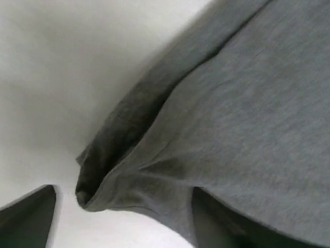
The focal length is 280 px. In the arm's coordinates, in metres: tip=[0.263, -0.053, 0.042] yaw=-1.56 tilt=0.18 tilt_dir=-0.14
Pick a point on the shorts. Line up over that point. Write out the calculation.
Shorts: at (123, 179)
Where the gripper would land: (122, 170)
Gap right in the image: about 0.000 m
Gap up in the image: about -0.011 m
Image right, in the arm's axes = (cos(yaw), sin(yaw)) = (cos(-1.56), sin(-1.56)) = (0.011, -1.000)
Image up, in the arm's axes = (-sin(yaw), cos(yaw)) = (1.000, 0.011)
Move = gap right * image right + gap up * image up = 0.000 * (0.011, -1.000) + (-0.011) * (1.000, 0.011) = (-0.011, 0.000) m
Target = tip + move = (0.263, -0.053) + (-0.011, 0.000) = (0.252, -0.053) m
Distance to move = sqrt((-0.011)^2 + 0.000^2) = 0.011 m
Lined up already (within 0.02 m)? 0.011 < 0.02, so yes
